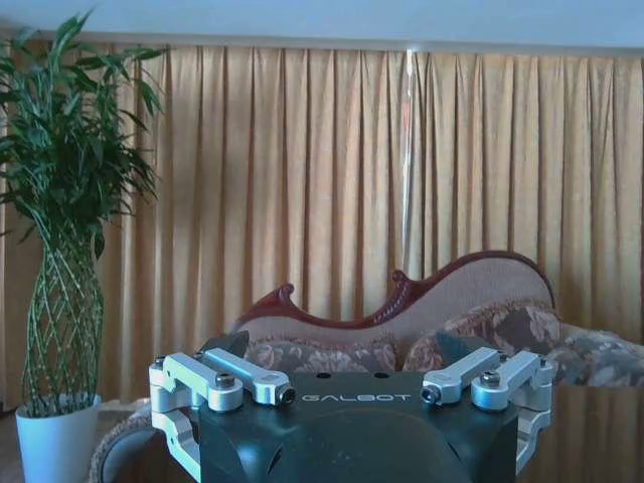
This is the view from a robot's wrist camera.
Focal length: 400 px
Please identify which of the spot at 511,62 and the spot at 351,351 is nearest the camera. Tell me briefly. The closer one is the spot at 351,351.
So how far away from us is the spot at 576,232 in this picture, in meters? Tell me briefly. It's about 2.60 metres away.
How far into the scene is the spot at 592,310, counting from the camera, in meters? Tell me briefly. That's 2.56 metres.
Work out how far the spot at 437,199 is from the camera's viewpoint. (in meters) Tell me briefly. Maybe 2.59 metres.
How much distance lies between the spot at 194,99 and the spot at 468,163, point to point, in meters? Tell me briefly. It's about 1.82 metres.
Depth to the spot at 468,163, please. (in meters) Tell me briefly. Around 2.60 metres.
